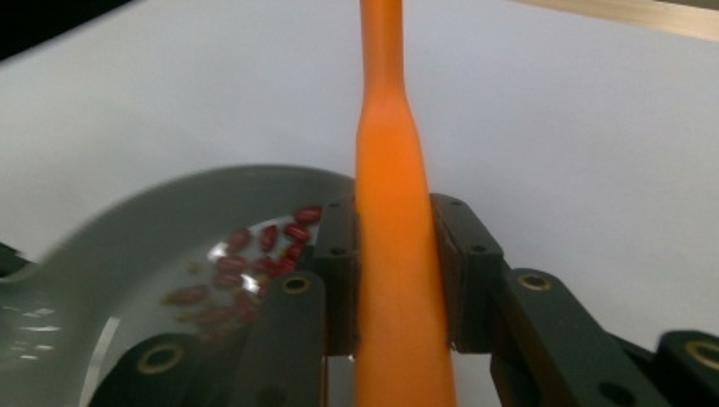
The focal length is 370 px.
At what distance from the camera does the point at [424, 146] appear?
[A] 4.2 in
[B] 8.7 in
B
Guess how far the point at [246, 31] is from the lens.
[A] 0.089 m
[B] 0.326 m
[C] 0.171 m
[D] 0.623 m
B
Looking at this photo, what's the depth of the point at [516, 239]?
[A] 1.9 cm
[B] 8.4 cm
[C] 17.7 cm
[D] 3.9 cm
C
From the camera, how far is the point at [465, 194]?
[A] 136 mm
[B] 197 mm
B
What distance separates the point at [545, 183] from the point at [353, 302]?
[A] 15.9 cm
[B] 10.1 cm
A
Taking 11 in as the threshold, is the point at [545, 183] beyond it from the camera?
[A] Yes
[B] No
B
